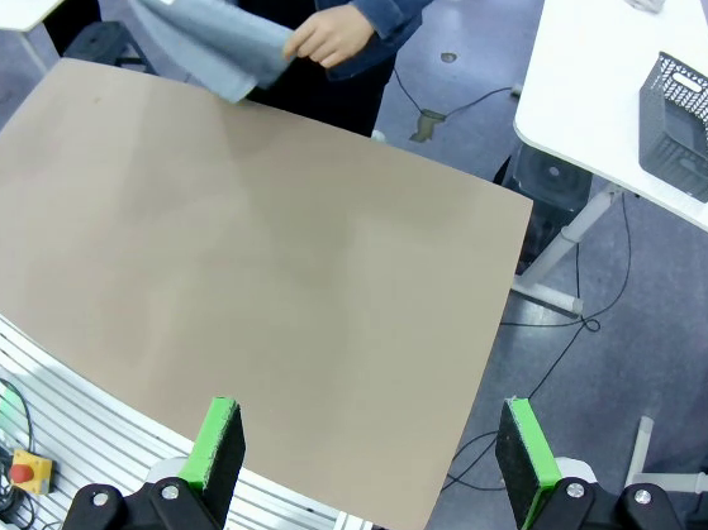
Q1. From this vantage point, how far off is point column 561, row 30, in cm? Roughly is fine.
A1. ~98 cm

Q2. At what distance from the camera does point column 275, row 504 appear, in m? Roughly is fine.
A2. ~0.71 m

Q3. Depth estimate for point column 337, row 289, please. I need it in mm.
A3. ~712 mm

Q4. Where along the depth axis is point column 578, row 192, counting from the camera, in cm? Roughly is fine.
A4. ~131 cm

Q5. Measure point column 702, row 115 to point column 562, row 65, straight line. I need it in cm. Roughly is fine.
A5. ~40 cm

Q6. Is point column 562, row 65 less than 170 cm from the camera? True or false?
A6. true

